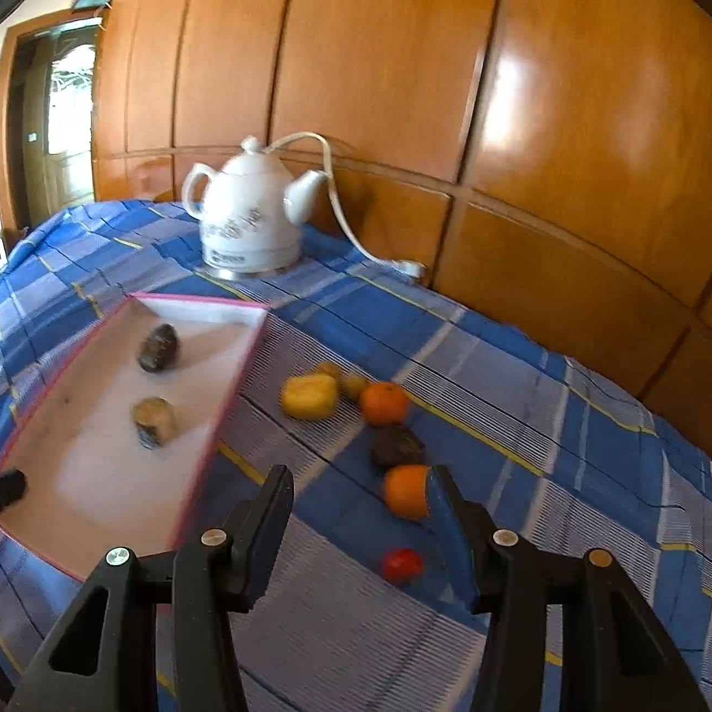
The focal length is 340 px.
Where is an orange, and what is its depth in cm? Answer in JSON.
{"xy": [382, 401], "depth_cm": 27.2}
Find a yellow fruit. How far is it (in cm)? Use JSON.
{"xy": [309, 396], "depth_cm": 26.9}
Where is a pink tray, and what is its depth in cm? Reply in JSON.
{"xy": [99, 493], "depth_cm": 18.7}
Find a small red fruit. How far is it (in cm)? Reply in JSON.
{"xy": [403, 564], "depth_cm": 18.5}
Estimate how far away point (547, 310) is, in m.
0.421
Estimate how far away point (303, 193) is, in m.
0.385
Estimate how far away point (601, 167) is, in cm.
27.0
